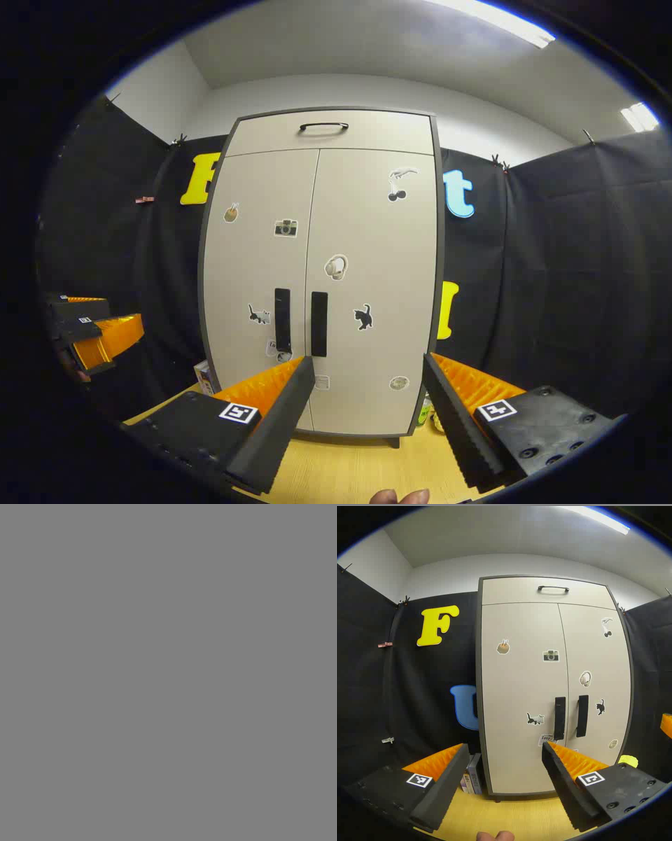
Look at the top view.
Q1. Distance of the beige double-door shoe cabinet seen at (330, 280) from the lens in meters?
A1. 0.431 m or so.

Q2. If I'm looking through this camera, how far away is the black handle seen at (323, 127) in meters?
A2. I'd estimate 0.486 m.

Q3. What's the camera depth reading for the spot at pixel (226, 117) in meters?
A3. The camera is 1.202 m from the spot at pixel (226, 117).

